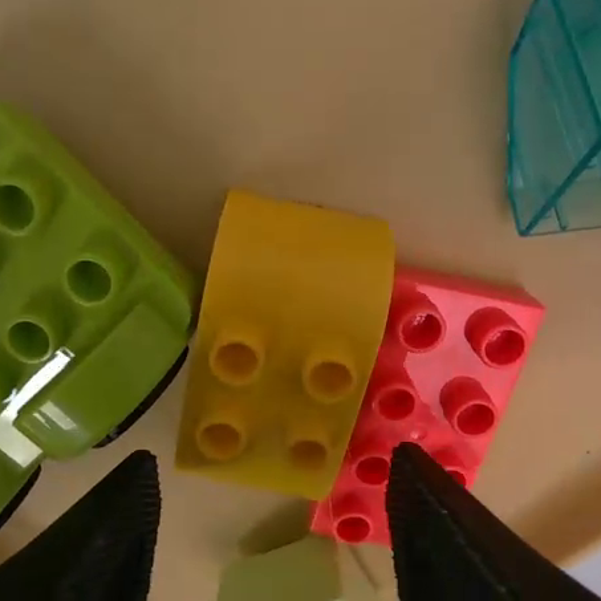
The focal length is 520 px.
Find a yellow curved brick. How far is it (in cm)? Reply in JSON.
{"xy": [288, 329], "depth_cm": 9.3}
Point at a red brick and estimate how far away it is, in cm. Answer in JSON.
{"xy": [441, 377], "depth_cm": 10.4}
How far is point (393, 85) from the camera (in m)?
0.10
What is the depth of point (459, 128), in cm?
9.7
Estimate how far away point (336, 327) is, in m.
0.09
